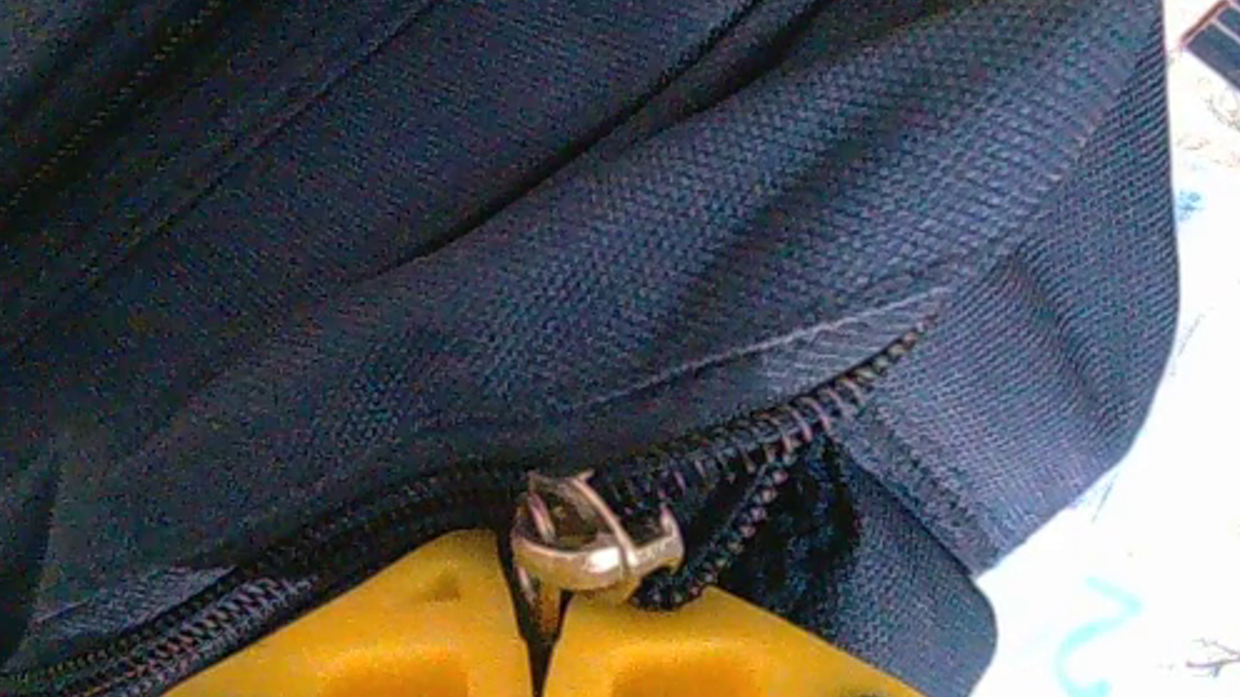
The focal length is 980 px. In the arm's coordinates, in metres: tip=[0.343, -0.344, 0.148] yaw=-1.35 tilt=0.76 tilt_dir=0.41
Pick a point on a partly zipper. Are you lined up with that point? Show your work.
Partly zipper: pixel (93, 688)
Spot straight below the gripper: (635, 559)
Error right in the picture ≈ -0.046 m
Error up in the picture ≈ -0.009 m
Picture right, in the arm's axes = (cos(yaw), sin(yaw)) = (cos(-1.35), sin(-1.35)) = (0.219, -0.976)
Picture up, in the arm's axes = (-sin(yaw), cos(yaw)) = (0.976, 0.219)
Move = error right · picture right + error up · picture up = -0.046 · (0.219, -0.976) + (-0.009) · (0.976, 0.219) = (-0.019, 0.043) m
Goal = tip + move = (0.343, -0.344) + (-0.019, 0.043) = (0.324, -0.301) m
Length of the move = √((-0.019)² + 0.043²) = 0.047 m
Lined up (within 0.02 m)? 0.047 ≥ 0.02, so no
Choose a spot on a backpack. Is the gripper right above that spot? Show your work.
Backpack: pixel (621, 198)
Spot straight below the gripper: (635, 559)
Error right in the picture ≈ 0.012 m
Error up in the picture ≈ 0.031 m
Picture right, in the arm's axes = (cos(yaw), sin(yaw)) = (cos(-1.35), sin(-1.35)) = (0.219, -0.976)
Picture up, in the arm's axes = (-sin(yaw), cos(yaw)) = (0.976, 0.219)
Move = error right · picture right + error up · picture up = 0.012 · (0.219, -0.976) + 0.031 · (0.976, 0.219) = (0.033, -0.005) m
Goal = tip + move = (0.343, -0.344) + (0.033, -0.005) = (0.376, -0.349) m
Length of the move = √(0.033² + (-0.005)²) = 0.033 m
Lined up (within 0.02 m)? 0.033 ≥ 0.02, so no
